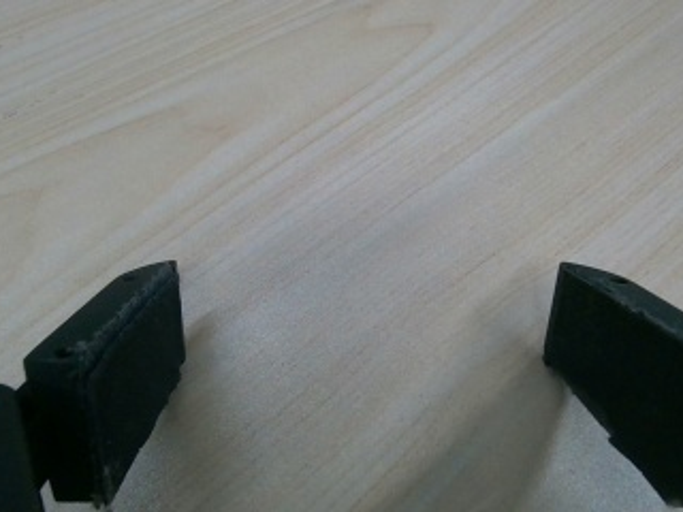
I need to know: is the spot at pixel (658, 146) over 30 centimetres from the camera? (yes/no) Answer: No.
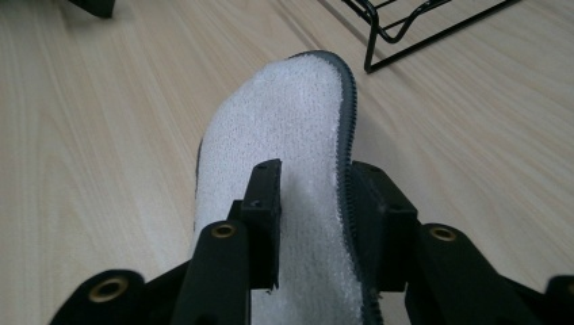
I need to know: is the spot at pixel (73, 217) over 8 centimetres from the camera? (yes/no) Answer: Yes.
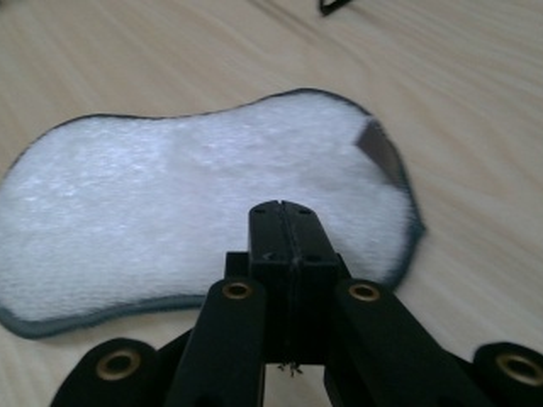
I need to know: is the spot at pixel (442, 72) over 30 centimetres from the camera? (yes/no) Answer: No.
